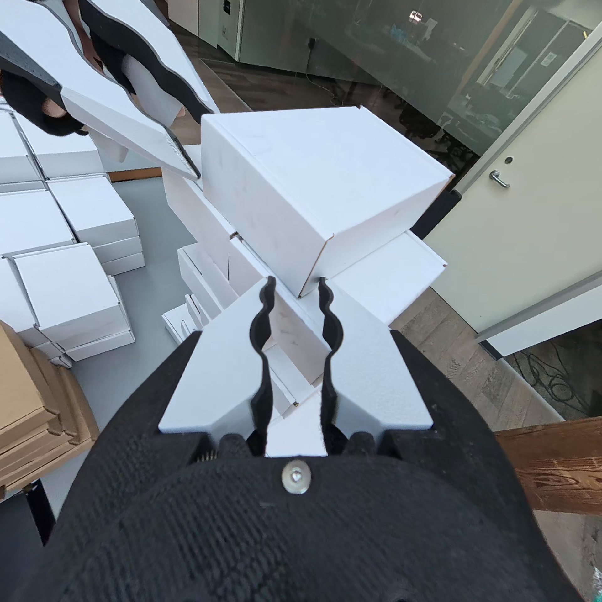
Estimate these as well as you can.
Tell me the distance from the camera to the spot at pixel (449, 287). [cm] Format: JSON
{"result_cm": 215.3}

camera to the spot at pixel (182, 37) distance pls
[cm] Format: JSON
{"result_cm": 364.3}

Which sits closer to the camera, the spot at pixel (336, 237) or the spot at pixel (84, 211), in this frame? Format: JSON
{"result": "spot at pixel (336, 237)"}

Along the viewing direction, how far away is the spot at pixel (528, 9), in cm? Format: JSON
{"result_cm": 131.1}

How far away does the spot at pixel (58, 416) sit from the point where this was shot, in cm? Format: JSON
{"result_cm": 35.9}

